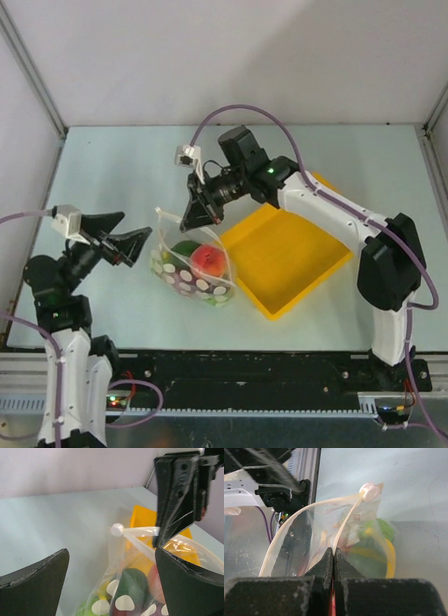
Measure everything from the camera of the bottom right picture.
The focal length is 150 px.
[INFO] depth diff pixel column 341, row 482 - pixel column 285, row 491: 0.072 m
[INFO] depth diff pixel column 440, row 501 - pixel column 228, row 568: -0.245 m
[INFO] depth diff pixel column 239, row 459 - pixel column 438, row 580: -0.126 m
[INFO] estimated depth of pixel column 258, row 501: 0.367 m
